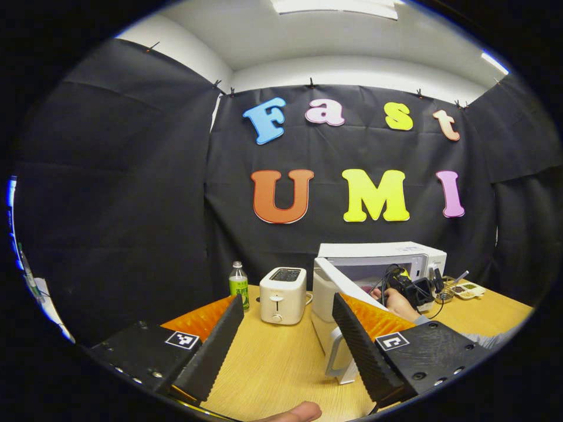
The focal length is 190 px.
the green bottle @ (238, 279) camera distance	51 cm
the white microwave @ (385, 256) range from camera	43 cm
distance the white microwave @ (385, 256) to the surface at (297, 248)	45 cm
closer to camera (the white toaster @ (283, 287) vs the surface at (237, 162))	the white toaster @ (283, 287)
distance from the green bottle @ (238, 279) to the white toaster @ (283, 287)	15 cm
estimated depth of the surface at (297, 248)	83 cm
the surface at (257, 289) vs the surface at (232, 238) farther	the surface at (232, 238)
